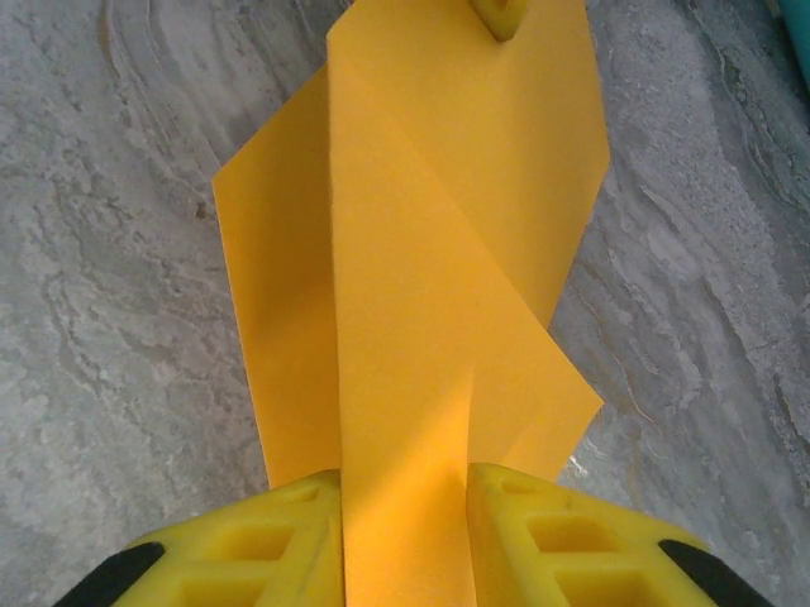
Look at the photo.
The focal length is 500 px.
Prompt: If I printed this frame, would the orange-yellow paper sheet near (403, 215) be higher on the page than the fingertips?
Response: Yes.

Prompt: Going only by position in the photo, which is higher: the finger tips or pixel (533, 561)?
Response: In the photo, the finger tips appear higher than pixel (533, 561).

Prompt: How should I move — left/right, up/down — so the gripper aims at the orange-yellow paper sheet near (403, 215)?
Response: Shift 0.2 cm to the left and 5.0 cm up.

